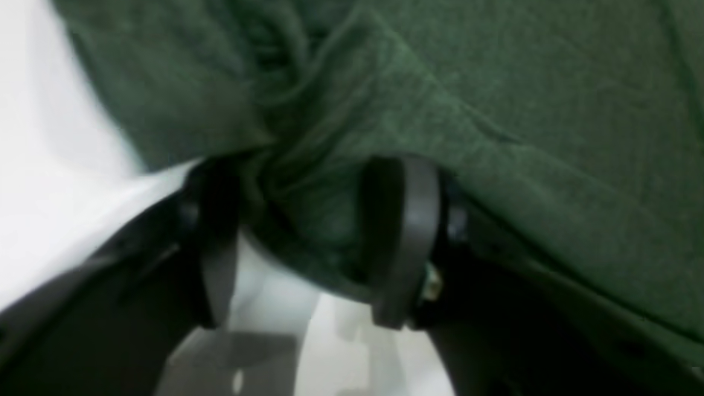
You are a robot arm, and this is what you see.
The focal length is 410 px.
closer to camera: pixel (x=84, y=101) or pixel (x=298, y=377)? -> pixel (x=84, y=101)
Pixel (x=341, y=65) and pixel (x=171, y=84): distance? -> about 52 millimetres
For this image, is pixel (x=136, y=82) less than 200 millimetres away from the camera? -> yes
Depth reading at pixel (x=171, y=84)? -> about 102 millimetres
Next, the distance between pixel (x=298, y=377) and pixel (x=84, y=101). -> about 101 millimetres
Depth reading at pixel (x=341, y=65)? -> about 128 millimetres
